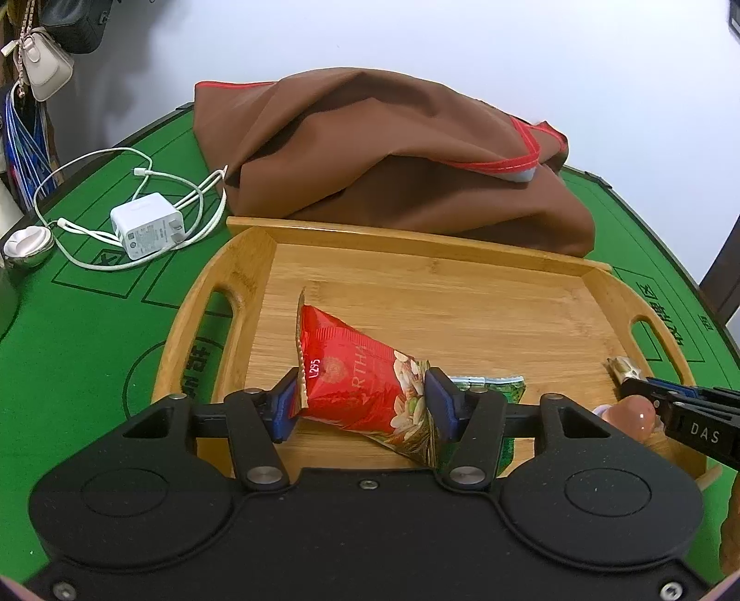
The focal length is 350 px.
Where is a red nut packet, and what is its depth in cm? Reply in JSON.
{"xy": [355, 383], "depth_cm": 13.1}
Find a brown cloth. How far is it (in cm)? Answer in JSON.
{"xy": [355, 147], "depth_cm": 22.7}
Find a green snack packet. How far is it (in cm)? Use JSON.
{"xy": [512, 387], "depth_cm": 16.7}
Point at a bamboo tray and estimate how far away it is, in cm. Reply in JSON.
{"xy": [476, 307], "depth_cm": 24.8}
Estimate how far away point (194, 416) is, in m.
0.088
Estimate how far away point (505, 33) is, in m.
0.510
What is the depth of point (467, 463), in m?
0.064
